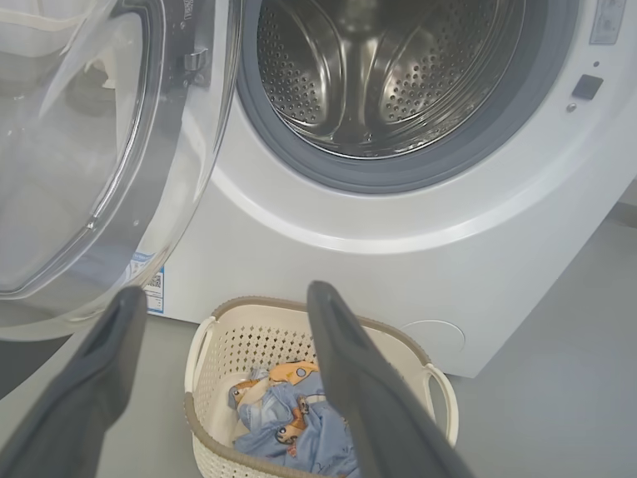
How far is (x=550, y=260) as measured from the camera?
0.546 metres

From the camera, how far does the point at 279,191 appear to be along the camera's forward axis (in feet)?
1.642

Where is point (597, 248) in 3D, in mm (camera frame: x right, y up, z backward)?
(726, -24, -1228)

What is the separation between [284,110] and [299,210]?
0.123 metres

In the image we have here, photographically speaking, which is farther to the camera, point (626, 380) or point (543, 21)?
point (626, 380)

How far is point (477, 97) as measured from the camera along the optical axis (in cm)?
47.2

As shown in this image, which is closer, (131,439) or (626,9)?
(626,9)

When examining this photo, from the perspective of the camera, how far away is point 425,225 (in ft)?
1.742

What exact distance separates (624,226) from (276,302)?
129.6 cm

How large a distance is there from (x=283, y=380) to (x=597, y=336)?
683 mm

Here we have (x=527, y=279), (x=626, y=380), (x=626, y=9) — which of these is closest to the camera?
(x=626, y=9)

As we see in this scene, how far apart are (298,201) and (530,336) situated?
0.573m

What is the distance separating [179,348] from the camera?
0.594 m

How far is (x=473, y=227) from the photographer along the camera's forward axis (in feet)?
1.714

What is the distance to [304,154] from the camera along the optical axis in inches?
19.12

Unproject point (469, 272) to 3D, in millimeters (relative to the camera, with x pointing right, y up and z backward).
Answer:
(184, -42, -558)

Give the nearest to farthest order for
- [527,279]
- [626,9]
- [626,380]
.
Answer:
[626,9] < [527,279] < [626,380]

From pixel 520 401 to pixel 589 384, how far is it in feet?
0.543

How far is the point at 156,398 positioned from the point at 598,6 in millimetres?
636

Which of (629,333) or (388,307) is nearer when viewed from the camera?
(388,307)

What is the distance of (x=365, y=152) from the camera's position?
1.654 ft

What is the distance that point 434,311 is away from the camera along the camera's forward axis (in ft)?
1.964

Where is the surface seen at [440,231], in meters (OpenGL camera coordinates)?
(0.143, 0.009, -0.533)
